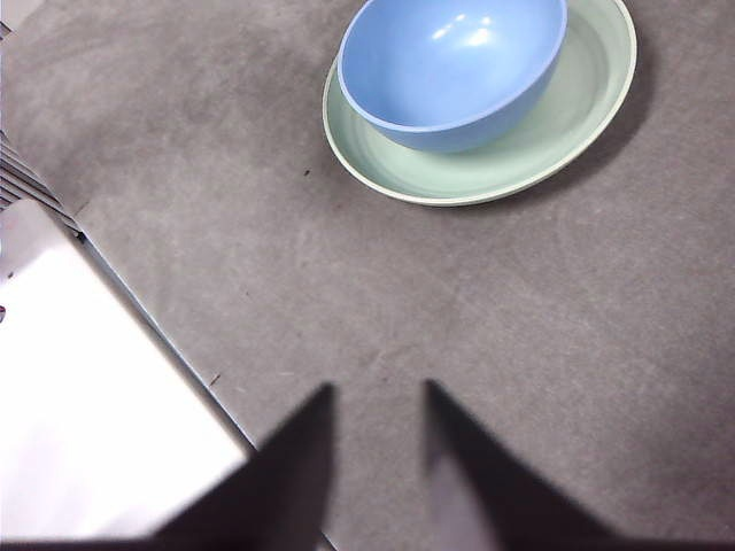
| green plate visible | True |
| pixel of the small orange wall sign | Not visible |
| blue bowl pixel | (x=453, y=68) |
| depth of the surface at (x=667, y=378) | 0.25 m |
